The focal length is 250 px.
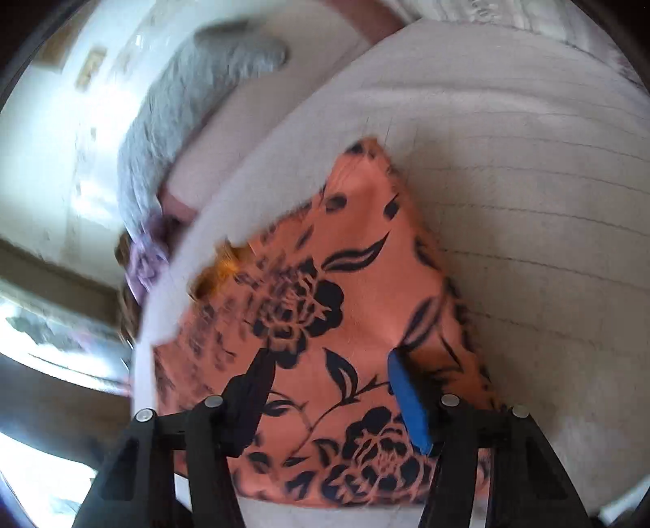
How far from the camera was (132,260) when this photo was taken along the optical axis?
590 mm

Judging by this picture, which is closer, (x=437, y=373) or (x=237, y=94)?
(x=437, y=373)

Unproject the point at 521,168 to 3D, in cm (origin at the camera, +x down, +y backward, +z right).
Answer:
(-8.1, -12.1, 13.2)

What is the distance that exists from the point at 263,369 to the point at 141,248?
73.0cm

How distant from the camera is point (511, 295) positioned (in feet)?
0.380

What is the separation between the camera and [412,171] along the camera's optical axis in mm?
185

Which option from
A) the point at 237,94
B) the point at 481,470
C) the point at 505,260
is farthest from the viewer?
the point at 237,94

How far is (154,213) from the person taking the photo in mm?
602

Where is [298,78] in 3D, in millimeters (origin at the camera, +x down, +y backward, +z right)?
(-426, -382, -65)

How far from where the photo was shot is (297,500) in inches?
4.16

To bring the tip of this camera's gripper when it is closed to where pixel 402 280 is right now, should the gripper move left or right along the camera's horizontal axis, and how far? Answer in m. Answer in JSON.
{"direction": "right", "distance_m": 0.034}

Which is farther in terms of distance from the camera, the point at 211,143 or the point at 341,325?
the point at 211,143

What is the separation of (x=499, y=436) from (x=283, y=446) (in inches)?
4.80

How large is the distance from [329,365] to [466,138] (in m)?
0.199

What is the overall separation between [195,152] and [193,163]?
3.0cm

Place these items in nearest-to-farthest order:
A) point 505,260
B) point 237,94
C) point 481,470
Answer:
point 481,470, point 505,260, point 237,94

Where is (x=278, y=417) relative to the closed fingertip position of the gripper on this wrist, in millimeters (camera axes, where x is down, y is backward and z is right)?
(45, -9, -33)

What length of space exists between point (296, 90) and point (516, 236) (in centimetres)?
50.7

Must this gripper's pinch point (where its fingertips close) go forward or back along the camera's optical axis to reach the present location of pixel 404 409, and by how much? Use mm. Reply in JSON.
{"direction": "back", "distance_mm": 49}

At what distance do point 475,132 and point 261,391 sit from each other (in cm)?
22.8

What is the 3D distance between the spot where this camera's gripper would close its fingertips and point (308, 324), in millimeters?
28

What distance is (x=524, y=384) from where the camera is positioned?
9.5 cm

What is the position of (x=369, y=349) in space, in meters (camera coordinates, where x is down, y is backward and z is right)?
(0.031, -0.120, 0.019)

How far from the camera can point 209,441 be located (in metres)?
0.053

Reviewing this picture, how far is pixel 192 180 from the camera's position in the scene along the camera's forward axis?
21.17 inches

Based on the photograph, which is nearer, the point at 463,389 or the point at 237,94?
the point at 463,389

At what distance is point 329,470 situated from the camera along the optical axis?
10.6 cm
